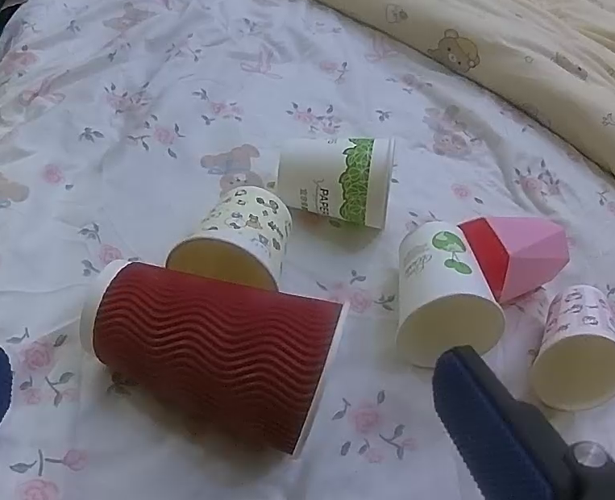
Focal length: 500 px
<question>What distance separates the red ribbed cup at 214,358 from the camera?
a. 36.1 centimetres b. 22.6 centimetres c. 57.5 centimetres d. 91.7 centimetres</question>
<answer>b</answer>
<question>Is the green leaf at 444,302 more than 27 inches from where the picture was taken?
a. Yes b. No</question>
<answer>b</answer>
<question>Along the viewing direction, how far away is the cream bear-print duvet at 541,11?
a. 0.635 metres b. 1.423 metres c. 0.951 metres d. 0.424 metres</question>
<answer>a</answer>
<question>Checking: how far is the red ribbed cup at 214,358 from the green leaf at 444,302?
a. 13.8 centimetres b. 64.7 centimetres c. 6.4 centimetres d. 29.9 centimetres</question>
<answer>a</answer>
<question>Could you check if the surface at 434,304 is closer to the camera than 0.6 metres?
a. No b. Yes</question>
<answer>b</answer>
